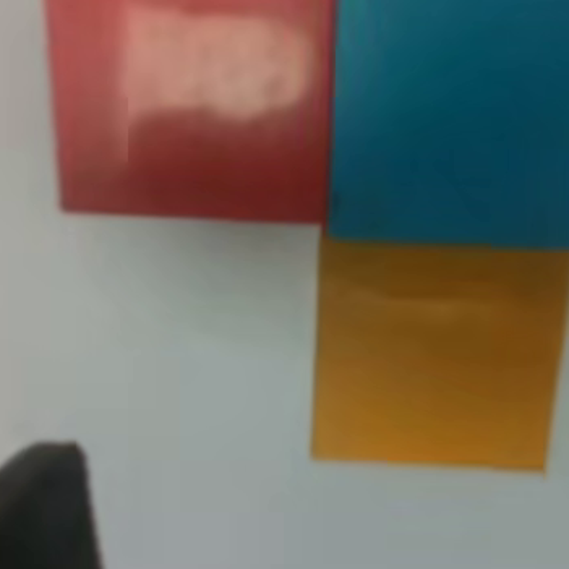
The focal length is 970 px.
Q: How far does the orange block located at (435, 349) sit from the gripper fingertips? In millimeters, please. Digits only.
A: 38
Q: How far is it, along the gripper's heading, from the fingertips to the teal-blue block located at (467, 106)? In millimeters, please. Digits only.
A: 37
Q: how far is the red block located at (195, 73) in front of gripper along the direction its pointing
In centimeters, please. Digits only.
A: 4.0
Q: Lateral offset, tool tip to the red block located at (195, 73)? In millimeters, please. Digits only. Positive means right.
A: -32
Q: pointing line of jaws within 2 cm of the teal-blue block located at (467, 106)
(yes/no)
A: No
